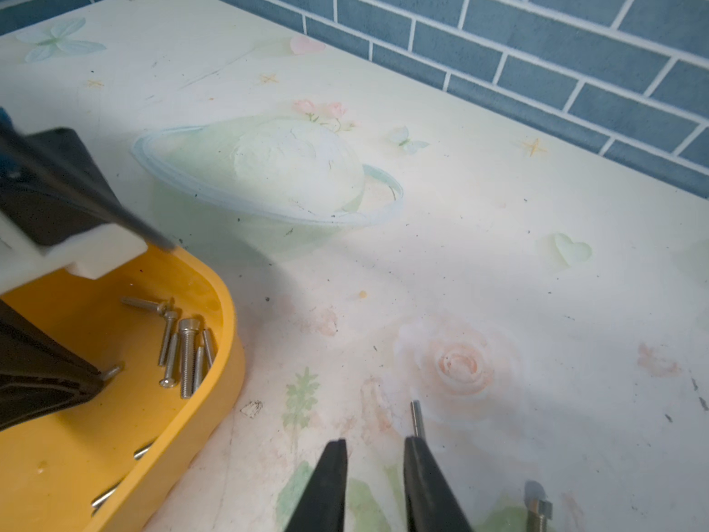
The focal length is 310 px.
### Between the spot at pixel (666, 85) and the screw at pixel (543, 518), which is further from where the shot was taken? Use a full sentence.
From the camera's viewpoint, the farther of the screw at pixel (543, 518) and the spot at pixel (666, 85) is the spot at pixel (666, 85).

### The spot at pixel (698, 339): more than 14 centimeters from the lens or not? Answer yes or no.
Yes.

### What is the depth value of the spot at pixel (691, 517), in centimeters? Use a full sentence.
The camera sees the spot at pixel (691, 517) at a depth of 17.1 centimeters.

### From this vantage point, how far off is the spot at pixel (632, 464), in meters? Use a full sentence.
Measured from the camera, the spot at pixel (632, 464) is 0.186 meters away.

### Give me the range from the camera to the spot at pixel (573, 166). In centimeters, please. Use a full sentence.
The estimated depth of the spot at pixel (573, 166) from the camera is 34.2 centimeters.

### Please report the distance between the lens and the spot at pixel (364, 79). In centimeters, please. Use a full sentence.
Looking through the camera, the spot at pixel (364, 79) is about 41.8 centimeters away.

